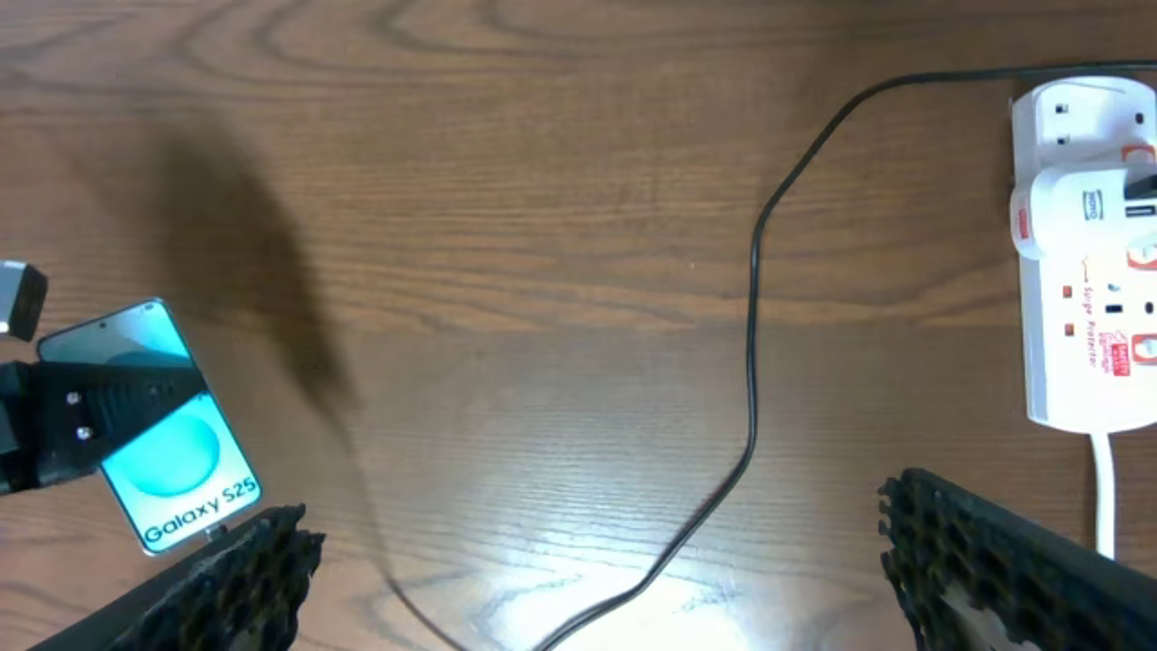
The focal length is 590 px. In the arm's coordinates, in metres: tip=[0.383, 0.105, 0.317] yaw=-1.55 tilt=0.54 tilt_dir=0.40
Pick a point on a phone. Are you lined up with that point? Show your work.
Phone: pixel (183, 480)
Going straight down, the gripper lands at: (674, 403)
Gap right in the picture: about -0.295 m
Gap up in the picture: about -0.047 m
Picture right, in the arm's axes = (cos(yaw), sin(yaw)) = (cos(-1.55), sin(-1.55)) = (0.021, -1.000)
Picture up, in the arm's axes = (-sin(yaw), cos(yaw)) = (1.000, 0.021)
Move = gap right * picture right + gap up * picture up = -0.295 * (0.021, -1.000) + (-0.047) * (1.000, 0.021) = (-0.053, 0.294) m
Goal = tip + move = (0.383, 0.105) + (-0.053, 0.294) = (0.330, 0.399) m
Distance to move = sqrt((-0.053)^2 + 0.294^2) = 0.299 m
Lined up (within 0.02 m)? 0.299 >= 0.02, so no
